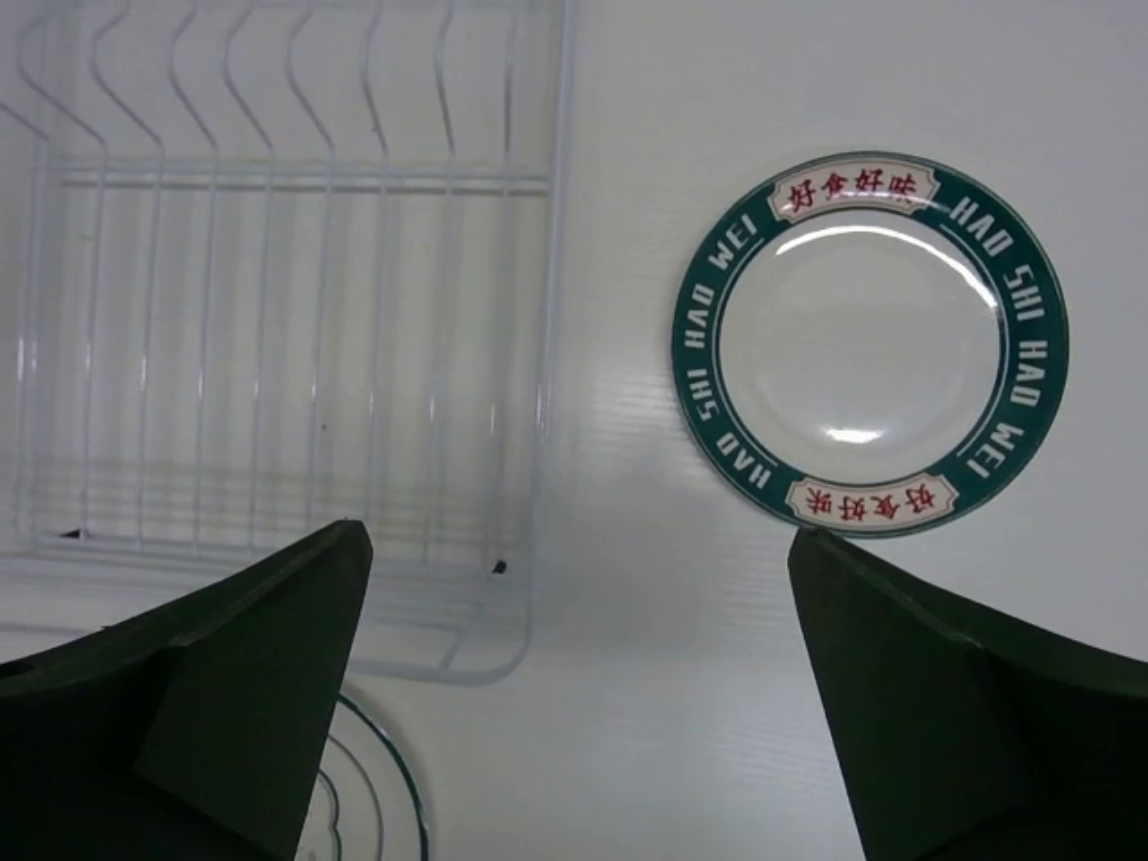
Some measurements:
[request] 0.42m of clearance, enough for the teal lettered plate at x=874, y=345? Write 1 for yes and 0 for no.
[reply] 1
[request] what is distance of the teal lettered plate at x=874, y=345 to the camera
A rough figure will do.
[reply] 34cm
